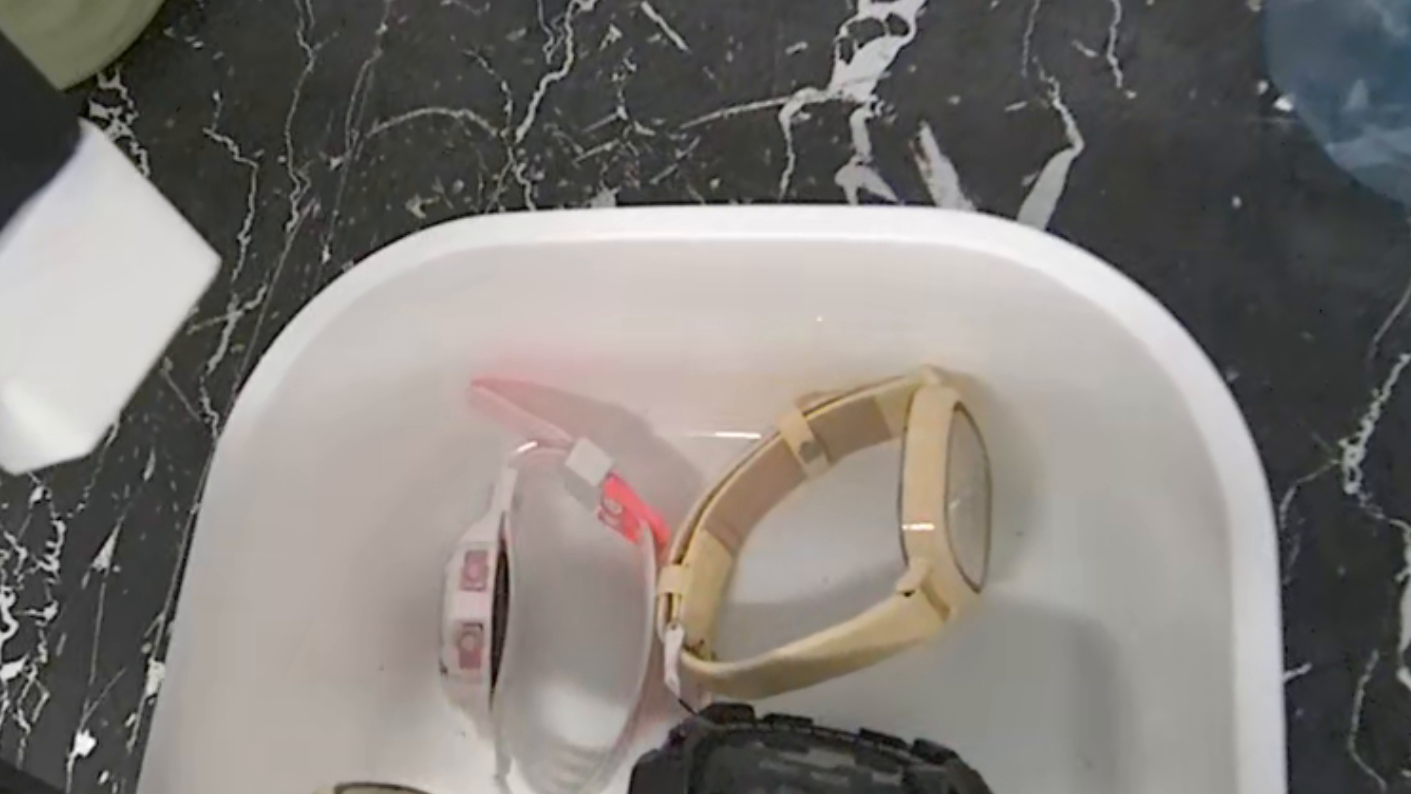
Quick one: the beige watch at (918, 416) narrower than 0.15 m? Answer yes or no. yes
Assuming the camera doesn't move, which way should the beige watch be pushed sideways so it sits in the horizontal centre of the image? left
